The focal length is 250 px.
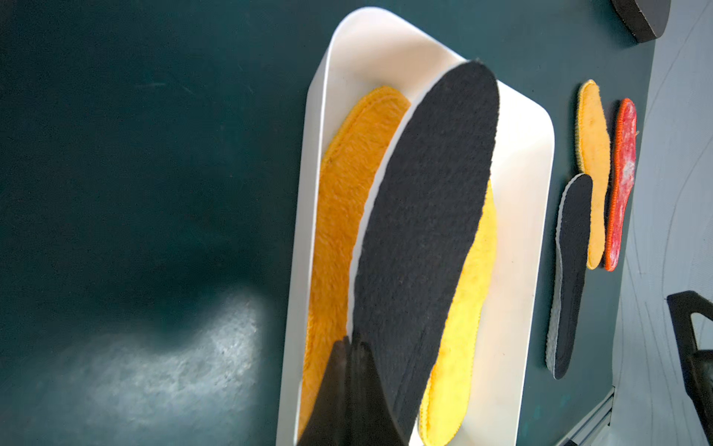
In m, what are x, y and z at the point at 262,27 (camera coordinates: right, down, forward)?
(-0.041, -0.080, 0.112)

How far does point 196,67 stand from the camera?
101mm

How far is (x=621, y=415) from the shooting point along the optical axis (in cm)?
47.6

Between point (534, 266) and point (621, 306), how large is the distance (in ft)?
1.51

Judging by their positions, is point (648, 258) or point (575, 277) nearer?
point (575, 277)

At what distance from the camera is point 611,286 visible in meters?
0.42

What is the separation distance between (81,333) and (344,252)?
106mm

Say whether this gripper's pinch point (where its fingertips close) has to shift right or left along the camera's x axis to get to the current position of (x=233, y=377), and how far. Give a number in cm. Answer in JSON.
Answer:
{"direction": "left", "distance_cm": 5.8}

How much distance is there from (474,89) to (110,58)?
0.14 metres

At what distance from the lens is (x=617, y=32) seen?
323 mm

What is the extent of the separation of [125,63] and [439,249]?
0.14 m

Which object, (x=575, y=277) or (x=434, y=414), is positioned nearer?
(x=434, y=414)

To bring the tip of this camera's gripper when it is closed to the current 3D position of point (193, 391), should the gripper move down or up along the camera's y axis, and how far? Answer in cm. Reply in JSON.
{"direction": "down", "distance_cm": 2.3}

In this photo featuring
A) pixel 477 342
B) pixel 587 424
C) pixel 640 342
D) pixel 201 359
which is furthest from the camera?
pixel 640 342

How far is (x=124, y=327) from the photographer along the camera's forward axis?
9.7 cm

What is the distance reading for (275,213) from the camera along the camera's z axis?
4.83 inches

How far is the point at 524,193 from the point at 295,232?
6.63 inches

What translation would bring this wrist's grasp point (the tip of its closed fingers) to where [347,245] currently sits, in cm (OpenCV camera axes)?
(-0.4, -3.6, 3.9)

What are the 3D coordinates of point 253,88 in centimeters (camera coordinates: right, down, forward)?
(-4.5, -5.4, 11.2)

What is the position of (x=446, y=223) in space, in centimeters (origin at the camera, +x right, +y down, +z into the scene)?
(4.0, 0.3, 10.8)

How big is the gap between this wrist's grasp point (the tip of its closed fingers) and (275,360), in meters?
0.06

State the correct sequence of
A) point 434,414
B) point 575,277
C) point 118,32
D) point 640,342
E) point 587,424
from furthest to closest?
point 640,342 → point 587,424 → point 575,277 → point 434,414 → point 118,32

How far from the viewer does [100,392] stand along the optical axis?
9.6 cm

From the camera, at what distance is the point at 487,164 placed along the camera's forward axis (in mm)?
113

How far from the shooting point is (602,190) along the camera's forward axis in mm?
327

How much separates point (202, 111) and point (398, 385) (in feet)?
0.44

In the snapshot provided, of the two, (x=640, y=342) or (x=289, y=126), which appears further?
(x=640, y=342)
